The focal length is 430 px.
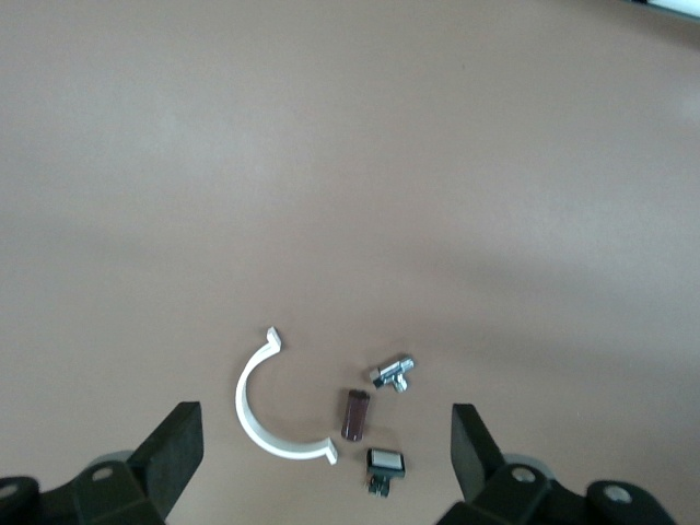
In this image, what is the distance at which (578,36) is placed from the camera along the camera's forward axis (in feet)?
1.658

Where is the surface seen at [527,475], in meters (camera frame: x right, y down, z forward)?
(0.043, 0.051, 0.103)

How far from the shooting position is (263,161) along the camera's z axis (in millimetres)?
522

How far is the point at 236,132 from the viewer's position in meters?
0.516

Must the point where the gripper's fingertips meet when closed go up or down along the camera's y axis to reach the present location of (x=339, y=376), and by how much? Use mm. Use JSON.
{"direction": "down", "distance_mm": 85}

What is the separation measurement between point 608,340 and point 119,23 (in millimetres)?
733

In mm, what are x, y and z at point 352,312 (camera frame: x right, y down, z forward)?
(-1, 59, 555)

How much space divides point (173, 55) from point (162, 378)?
0.409 meters

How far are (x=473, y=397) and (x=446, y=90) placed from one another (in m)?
0.401

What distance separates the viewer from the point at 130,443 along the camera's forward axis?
0.579 metres

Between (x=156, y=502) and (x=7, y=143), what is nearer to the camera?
(x=156, y=502)

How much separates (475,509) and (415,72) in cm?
51.1

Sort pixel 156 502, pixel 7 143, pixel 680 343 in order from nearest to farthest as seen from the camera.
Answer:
pixel 156 502 → pixel 7 143 → pixel 680 343

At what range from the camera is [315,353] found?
0.563m

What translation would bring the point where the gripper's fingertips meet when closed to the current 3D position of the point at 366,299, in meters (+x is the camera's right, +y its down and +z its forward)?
(0.028, -0.021, 0.388)

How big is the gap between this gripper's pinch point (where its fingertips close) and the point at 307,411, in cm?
43.6

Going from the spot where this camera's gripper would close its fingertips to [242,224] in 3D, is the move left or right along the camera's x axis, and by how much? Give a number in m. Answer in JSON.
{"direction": "left", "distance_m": 0.130}

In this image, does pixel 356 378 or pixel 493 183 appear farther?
pixel 356 378

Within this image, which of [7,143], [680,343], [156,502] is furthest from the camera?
[680,343]

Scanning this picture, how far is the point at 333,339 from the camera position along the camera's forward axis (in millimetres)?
560

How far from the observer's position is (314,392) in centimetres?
57.1

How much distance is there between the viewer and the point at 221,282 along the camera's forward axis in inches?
21.46

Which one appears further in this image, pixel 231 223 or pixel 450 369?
pixel 450 369

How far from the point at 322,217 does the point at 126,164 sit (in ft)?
0.818

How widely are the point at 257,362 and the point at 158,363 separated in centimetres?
13.9

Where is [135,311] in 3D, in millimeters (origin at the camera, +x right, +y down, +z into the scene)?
(-284, 57, 549)

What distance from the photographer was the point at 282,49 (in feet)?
1.647
